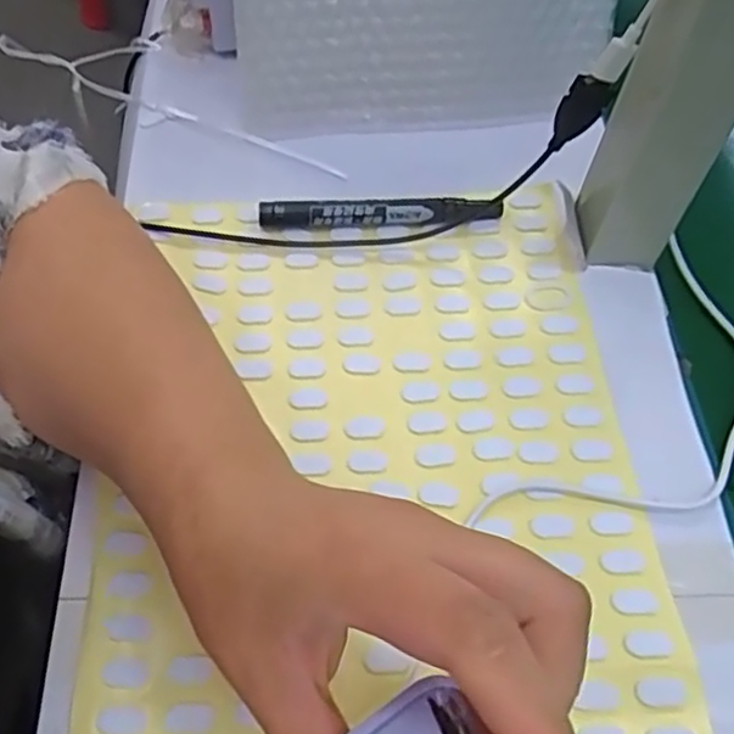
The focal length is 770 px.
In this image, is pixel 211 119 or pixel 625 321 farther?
pixel 211 119

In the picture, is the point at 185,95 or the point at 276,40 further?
the point at 185,95

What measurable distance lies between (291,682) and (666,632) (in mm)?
174

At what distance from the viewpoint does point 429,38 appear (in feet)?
1.461

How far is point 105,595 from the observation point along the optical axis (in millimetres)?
304

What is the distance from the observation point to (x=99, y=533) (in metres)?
0.317

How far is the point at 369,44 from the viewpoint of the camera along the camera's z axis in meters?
0.444

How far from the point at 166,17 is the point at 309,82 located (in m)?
0.138

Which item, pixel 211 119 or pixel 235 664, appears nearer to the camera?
pixel 235 664

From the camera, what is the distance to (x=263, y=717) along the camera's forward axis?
0.205 meters

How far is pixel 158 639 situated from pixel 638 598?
0.193 m

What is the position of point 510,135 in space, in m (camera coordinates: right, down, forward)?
(0.088, -0.143, 0.484)

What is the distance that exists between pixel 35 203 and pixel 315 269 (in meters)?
0.147

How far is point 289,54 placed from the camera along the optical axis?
17.15 inches

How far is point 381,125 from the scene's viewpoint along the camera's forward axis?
1.547ft

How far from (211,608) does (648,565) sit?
0.197 m

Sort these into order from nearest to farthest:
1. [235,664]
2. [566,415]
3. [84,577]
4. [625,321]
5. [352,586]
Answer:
[352,586], [235,664], [84,577], [566,415], [625,321]

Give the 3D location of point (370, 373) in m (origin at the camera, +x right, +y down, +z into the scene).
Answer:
(0.001, 0.003, 0.374)

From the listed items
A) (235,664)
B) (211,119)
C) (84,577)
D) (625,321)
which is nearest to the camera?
(235,664)

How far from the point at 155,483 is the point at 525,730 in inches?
5.25

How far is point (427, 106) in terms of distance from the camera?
46.8cm

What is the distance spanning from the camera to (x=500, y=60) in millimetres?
458

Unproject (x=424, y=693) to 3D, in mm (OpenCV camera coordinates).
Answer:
(14, 80, 189)
